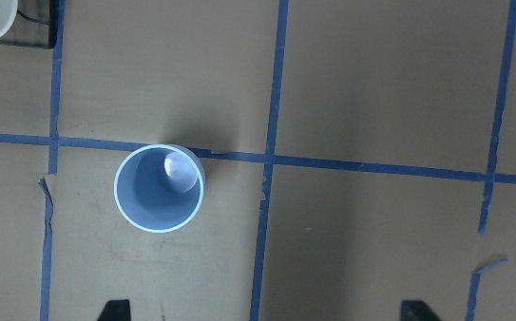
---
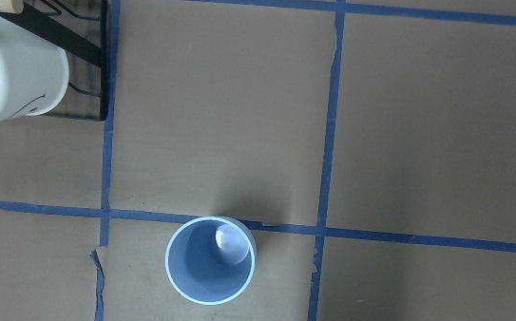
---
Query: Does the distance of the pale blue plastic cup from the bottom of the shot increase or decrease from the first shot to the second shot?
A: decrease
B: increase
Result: A
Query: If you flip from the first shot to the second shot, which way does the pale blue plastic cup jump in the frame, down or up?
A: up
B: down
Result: B
